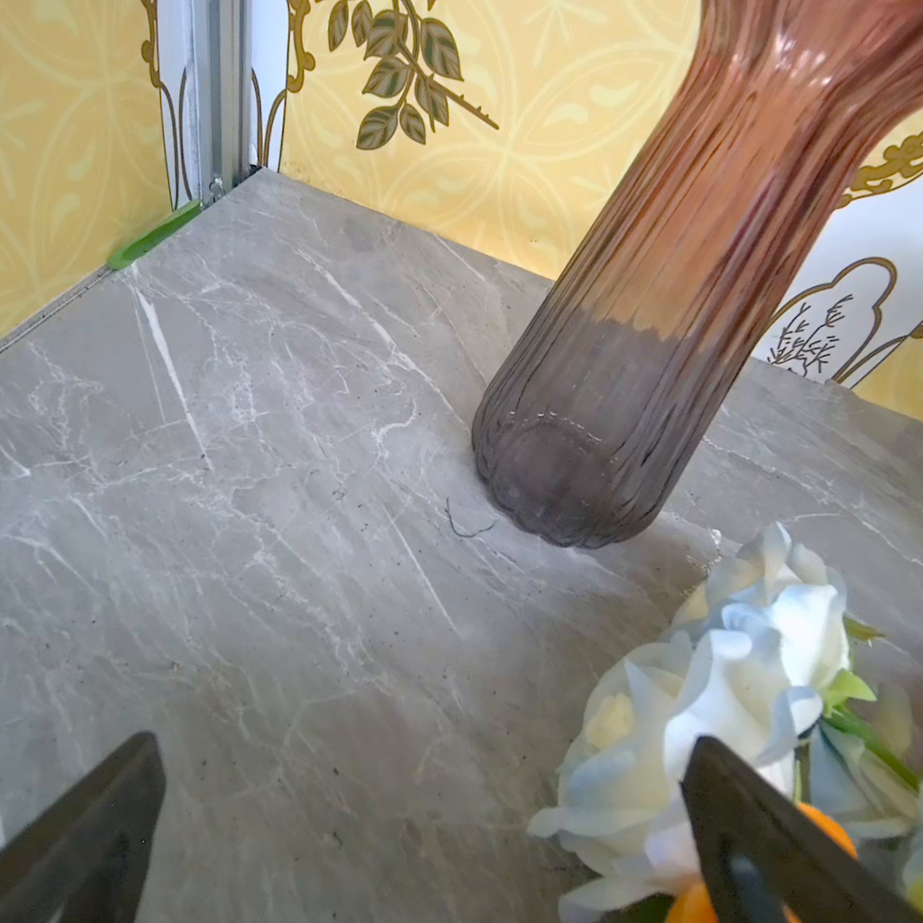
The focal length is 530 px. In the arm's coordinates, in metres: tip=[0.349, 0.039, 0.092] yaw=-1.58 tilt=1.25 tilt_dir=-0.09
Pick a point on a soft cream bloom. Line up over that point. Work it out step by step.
Soft cream bloom: at (678, 693)
Spot straight below the gripper: (342, 866)
Offset right in the picture ≈ 0.078 m
Offset up in the picture ≈ 0.028 m
Picture right, in the arm's axes = (cos(yaw), sin(yaw)) = (cos(-1.58), sin(-1.58)) = (-0.009, -1.000)
Picture up, in the arm's axes = (-sin(yaw), cos(yaw)) = (1.000, -0.009)
Move = offset right × picture right + offset up × picture up = 0.078 × (-0.009, -1.000) + 0.028 × (1.000, -0.009) = (0.027, -0.078) m
Target = tip + move = (0.349, 0.039) + (0.027, -0.078) = (0.376, -0.039) m
Length of the move = √(0.027² + (-0.078)²) = 0.083 m
Lined up before the move (within 0.02 m)? 0.083 ≥ 0.02, so no
